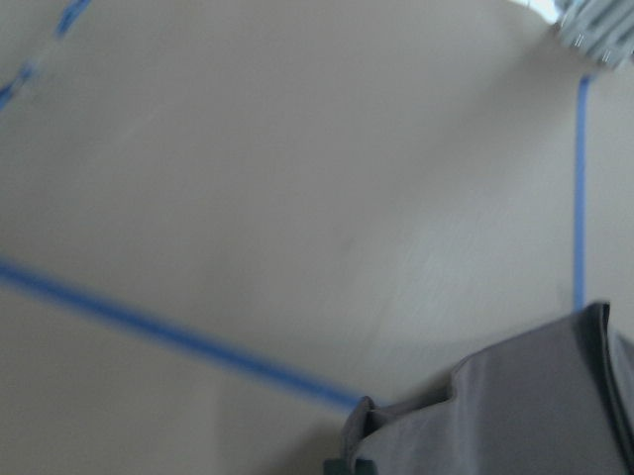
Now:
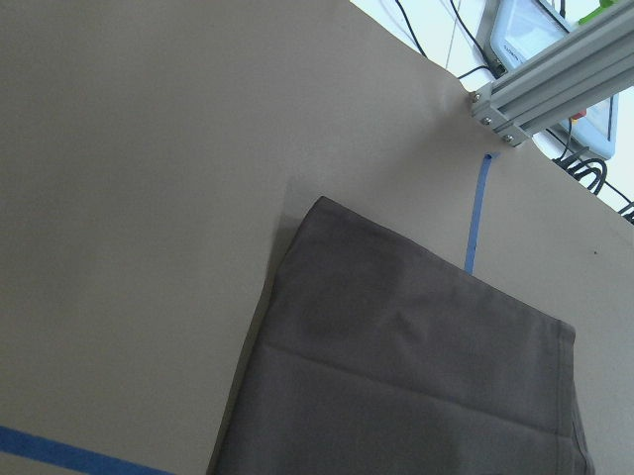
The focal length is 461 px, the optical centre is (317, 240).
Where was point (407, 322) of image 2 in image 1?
out of view
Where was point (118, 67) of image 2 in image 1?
out of view
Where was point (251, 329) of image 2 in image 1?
out of view
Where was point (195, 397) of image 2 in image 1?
out of view
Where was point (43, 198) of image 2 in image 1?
out of view
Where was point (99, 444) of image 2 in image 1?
out of view
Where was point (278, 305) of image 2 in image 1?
out of view
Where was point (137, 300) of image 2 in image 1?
out of view
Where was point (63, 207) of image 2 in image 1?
out of view
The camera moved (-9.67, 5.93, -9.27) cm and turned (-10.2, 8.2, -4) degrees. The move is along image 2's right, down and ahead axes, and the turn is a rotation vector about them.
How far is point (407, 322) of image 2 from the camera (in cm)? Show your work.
Same point in image 1: out of view, so can't triangulate
Depth by eye ≈ 35.7 cm
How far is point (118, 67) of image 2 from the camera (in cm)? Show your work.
Same point in image 1: out of view, so can't triangulate
Depth by eye ≈ 29.2 cm
